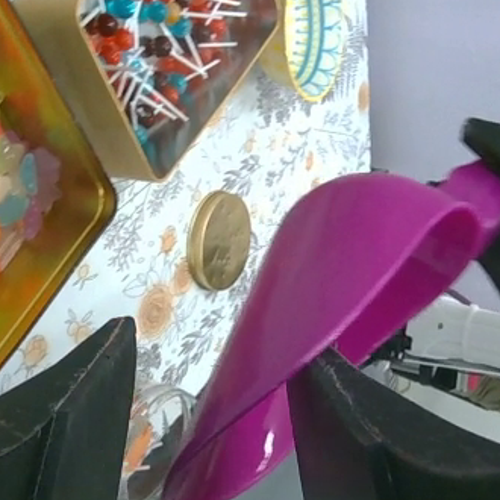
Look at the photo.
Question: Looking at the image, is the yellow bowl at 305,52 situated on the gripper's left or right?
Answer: Right.

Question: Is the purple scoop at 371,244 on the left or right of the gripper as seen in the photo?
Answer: Right.

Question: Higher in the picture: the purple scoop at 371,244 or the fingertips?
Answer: The purple scoop at 371,244.

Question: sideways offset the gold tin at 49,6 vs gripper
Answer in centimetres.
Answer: Left: 8.0cm.

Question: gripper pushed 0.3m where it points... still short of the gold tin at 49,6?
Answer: No.

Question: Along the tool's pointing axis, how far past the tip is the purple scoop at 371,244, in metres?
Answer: 0.007m.

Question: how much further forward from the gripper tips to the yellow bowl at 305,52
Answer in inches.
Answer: 15.6in.

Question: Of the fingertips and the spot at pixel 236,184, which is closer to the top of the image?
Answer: The spot at pixel 236,184.

